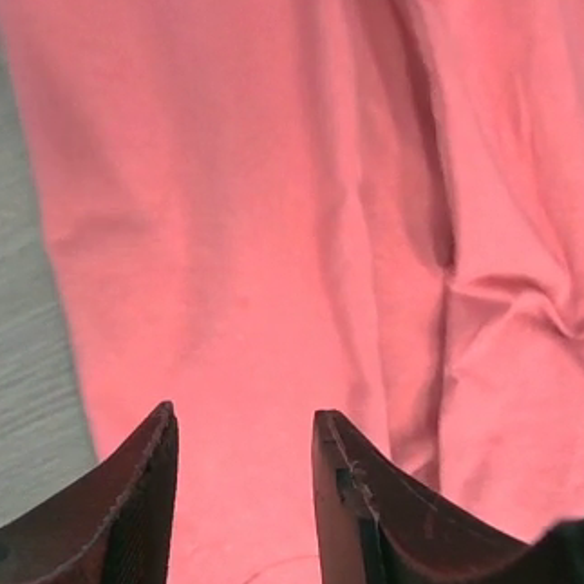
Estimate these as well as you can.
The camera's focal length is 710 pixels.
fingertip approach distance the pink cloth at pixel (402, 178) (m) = 0.10
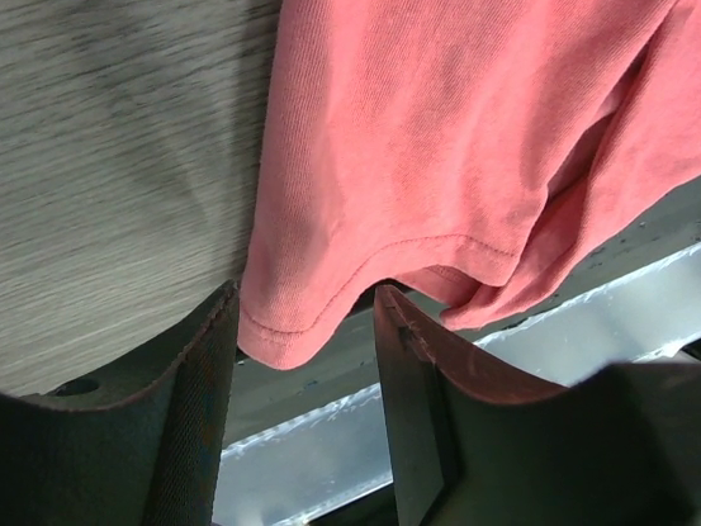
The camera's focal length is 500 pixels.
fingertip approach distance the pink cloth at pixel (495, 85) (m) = 0.05
